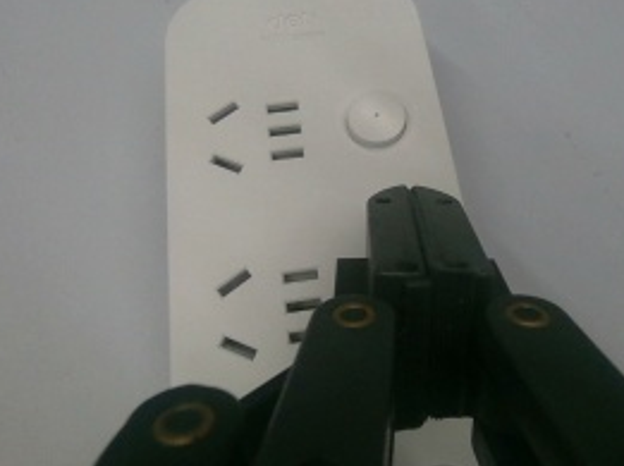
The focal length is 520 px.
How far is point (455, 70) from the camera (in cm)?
16.7
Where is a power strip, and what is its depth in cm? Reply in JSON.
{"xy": [307, 125], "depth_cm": 12.3}
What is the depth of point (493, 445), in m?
0.068
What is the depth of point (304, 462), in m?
0.048
